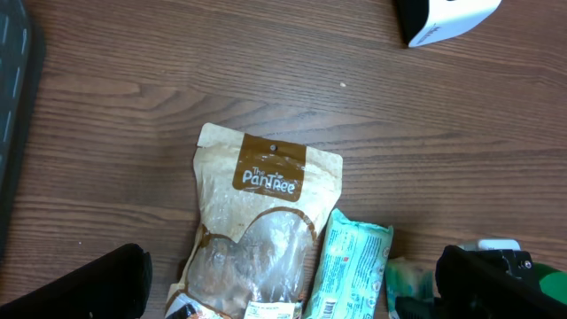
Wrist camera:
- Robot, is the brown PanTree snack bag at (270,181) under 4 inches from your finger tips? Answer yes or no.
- no
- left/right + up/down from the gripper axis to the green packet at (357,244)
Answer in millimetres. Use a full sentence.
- The sideways and vertical offset from the gripper's axis to the green packet at (357,244) is 77 millimetres to the right and 141 millimetres down.
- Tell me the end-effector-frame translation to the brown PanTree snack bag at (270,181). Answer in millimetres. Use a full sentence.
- Using the gripper's own axes, the move from the fingertips to the brown PanTree snack bag at (270,181) is 14 millimetres to the left, 73 millimetres down and 178 millimetres forward.
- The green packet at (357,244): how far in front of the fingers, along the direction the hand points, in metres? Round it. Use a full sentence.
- The forward distance from the fingertips along the approach axis to the green packet at (357,244) is 0.16 metres.
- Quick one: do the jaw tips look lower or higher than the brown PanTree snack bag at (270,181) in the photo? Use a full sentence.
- The jaw tips are lower in the photo.
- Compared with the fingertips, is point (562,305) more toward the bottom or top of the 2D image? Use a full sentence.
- Point (562,305) is nearer the bottom of the 2D image than the fingertips.
